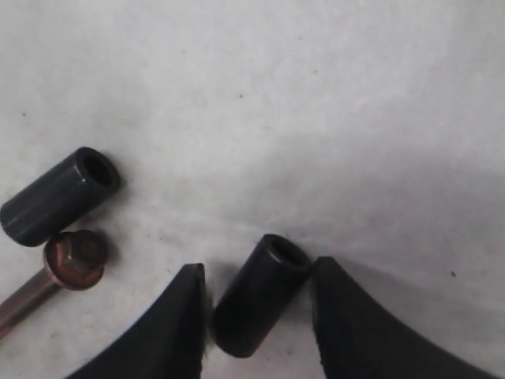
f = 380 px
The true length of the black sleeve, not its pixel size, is 0.037 metres.
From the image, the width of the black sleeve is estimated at 0.017 metres.
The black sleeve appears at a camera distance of 0.107 metres.
